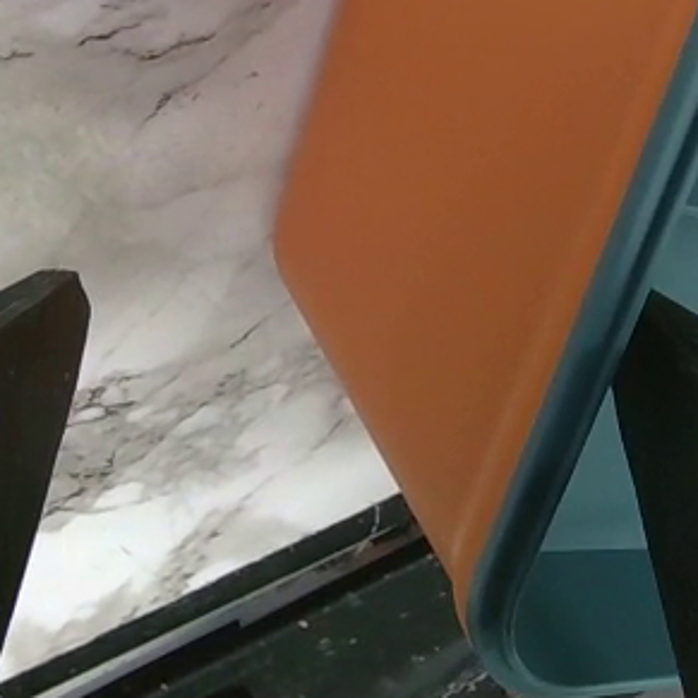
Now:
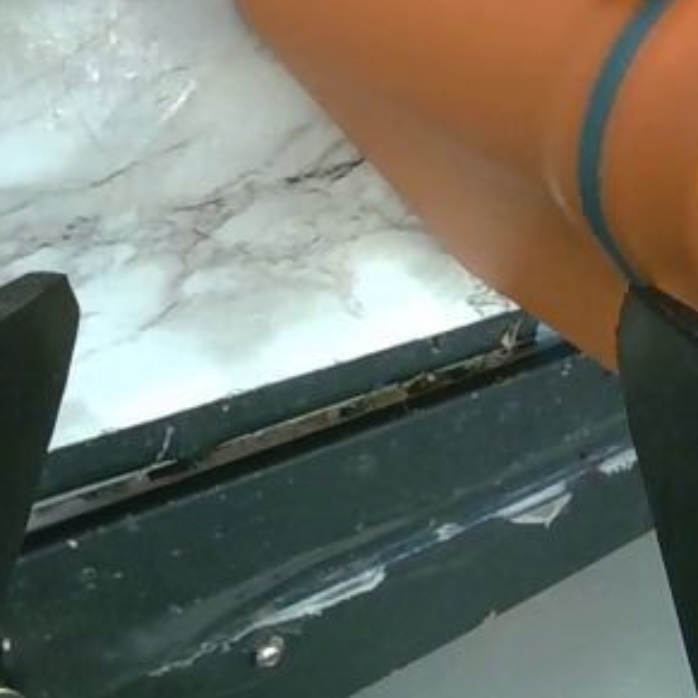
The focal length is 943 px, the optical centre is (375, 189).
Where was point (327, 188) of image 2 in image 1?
hidden
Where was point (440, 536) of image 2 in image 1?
hidden
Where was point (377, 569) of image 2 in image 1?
hidden
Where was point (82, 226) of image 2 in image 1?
[232, 381]
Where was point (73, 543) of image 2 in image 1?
[303, 623]
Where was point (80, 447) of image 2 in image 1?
[286, 550]
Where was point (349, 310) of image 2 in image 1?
hidden
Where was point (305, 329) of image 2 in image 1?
hidden
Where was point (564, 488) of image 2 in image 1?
out of view
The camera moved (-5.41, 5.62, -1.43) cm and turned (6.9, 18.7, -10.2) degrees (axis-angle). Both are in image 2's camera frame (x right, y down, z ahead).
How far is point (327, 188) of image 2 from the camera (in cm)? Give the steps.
Same point in image 1: hidden, so can't triangulate
Depth ≈ 27.2 cm
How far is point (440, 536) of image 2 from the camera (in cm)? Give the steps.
Same point in image 1: hidden, so can't triangulate
Depth ≈ 36.3 cm
